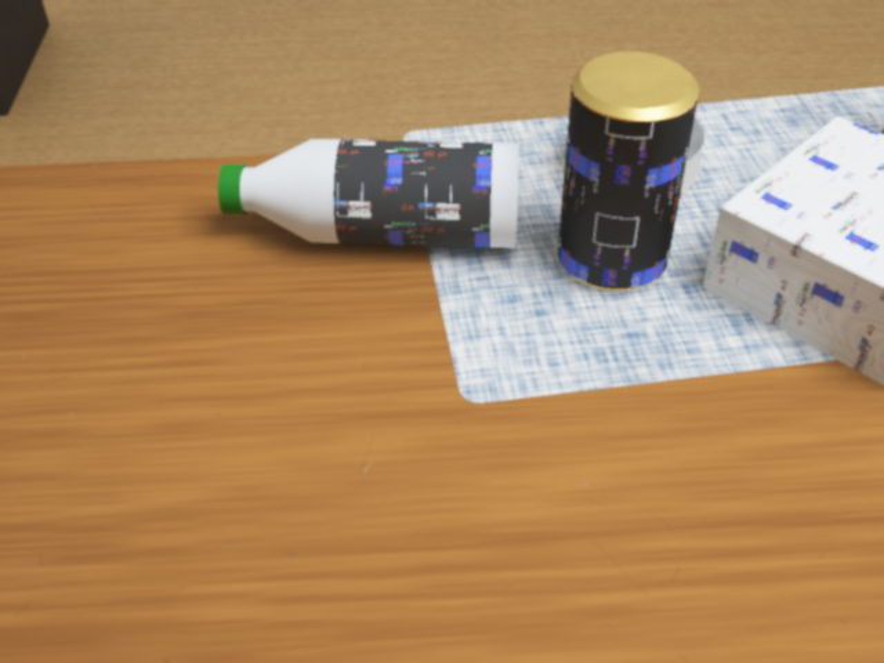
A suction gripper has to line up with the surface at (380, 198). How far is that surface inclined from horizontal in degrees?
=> 60
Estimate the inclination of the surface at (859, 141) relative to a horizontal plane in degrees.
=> 0
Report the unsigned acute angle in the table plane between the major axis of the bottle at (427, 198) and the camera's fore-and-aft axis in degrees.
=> 86
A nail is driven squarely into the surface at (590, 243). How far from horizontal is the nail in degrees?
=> 0
